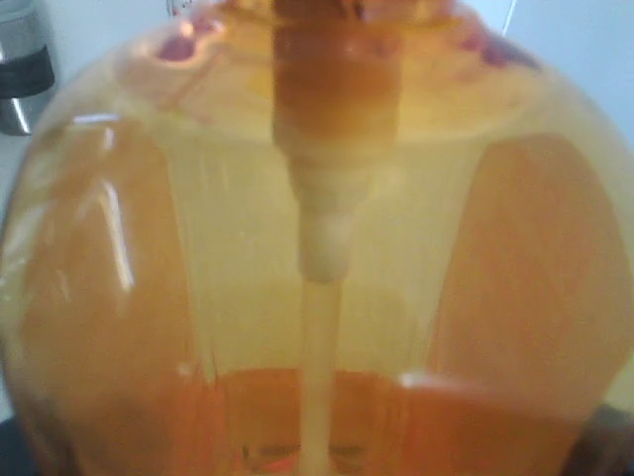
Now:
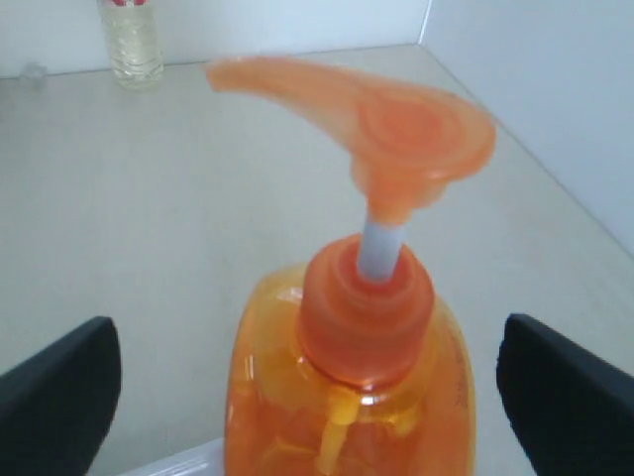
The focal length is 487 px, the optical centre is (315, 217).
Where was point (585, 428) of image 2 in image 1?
on the gripper
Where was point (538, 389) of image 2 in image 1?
on the gripper
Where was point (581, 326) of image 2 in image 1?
out of view
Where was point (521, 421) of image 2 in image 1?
on the gripper
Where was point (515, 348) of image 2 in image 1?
on the gripper
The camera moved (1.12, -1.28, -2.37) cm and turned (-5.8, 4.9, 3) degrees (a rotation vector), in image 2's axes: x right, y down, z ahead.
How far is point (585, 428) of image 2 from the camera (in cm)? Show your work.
Match in image 1: it moves with the camera, so can't triangulate
Estimated depth ≈ 8.0 cm
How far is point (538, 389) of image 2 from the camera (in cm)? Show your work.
Match in image 1: it moves with the camera, so can't triangulate
Estimated depth ≈ 9.2 cm
